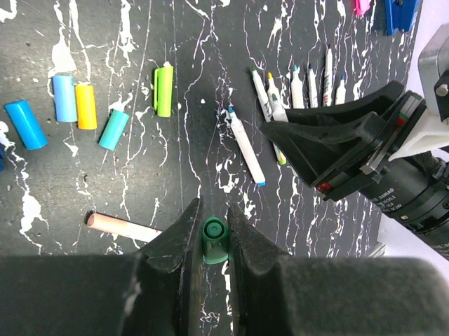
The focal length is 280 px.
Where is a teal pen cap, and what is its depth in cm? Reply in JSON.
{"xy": [117, 122], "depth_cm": 21.0}
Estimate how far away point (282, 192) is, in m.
0.39
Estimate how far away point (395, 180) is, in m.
0.20
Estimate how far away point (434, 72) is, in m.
0.14
